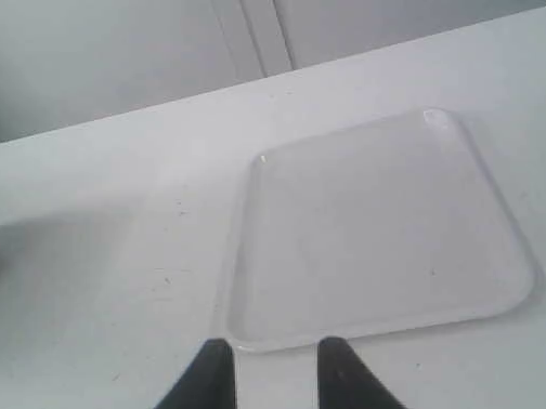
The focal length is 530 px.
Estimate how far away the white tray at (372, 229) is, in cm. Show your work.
Real span ≈ 20.4 cm
Opposite edges: (230, 249), (501, 206)
Span in pixels = √((501 − 230)² + (249 − 206)²) = 274 px
Depth = focal length × real span / span in pixels = 530 × 20.4 / 274 = 39.5 cm
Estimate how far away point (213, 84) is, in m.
1.019
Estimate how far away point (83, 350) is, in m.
0.395
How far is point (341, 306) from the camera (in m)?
0.350
